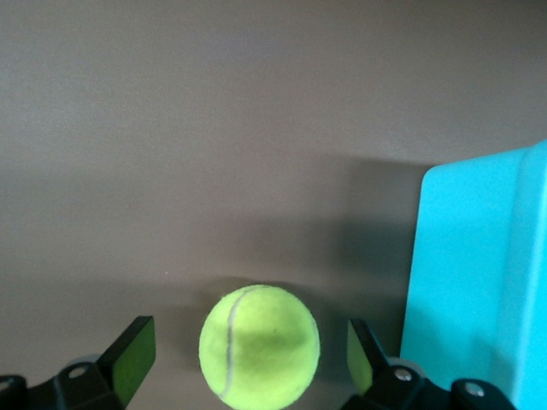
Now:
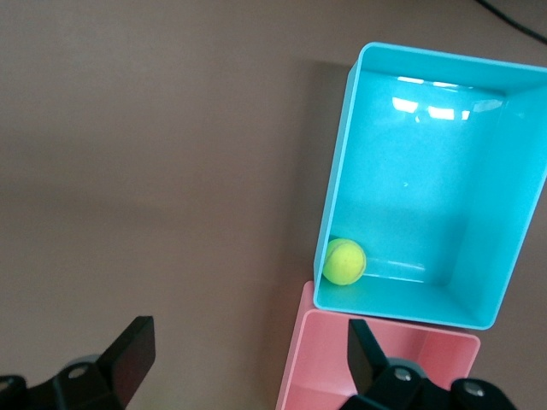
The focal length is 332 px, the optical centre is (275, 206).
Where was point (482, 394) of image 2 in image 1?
on the gripper
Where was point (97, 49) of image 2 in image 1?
out of view
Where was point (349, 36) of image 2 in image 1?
[419, 103]
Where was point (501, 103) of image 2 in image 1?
out of view
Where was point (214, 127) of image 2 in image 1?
[148, 300]
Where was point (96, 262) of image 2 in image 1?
out of view
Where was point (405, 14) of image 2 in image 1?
[518, 60]
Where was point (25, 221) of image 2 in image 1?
out of view
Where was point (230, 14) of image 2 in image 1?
[173, 63]
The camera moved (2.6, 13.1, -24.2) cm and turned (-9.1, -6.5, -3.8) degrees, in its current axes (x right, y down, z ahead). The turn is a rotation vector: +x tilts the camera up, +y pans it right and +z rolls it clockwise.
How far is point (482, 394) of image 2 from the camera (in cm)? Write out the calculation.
Match in image 1: it moves with the camera, so can't triangulate
Depth by eye ≈ 9.3 cm
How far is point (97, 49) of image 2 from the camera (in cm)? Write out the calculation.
Match in image 1: out of view, so can't triangulate
Depth by eye ≈ 43.9 cm
